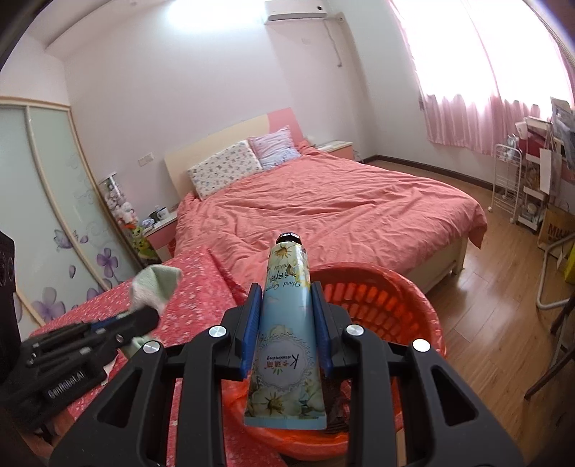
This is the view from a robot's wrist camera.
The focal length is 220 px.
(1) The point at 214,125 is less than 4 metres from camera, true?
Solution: Yes.
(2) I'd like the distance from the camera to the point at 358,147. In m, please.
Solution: 2.64 metres.
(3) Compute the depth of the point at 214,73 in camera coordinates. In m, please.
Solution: 1.72 metres.
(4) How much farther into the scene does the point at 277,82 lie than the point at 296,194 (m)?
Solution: 0.68 metres.
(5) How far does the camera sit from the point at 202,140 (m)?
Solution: 1.92 metres.
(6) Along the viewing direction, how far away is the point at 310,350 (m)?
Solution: 0.08 metres.
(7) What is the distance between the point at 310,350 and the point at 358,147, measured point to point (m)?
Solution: 2.97 metres.
